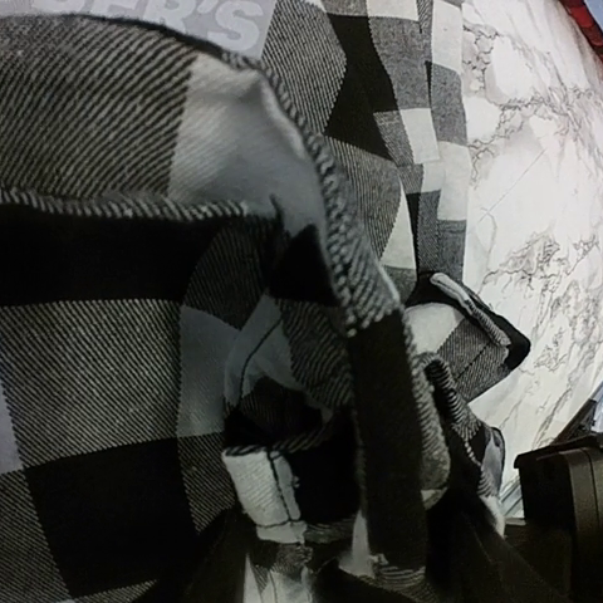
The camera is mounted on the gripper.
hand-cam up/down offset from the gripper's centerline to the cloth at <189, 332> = 0.043 meters up
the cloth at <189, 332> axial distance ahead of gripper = 0.022 meters
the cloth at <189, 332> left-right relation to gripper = left
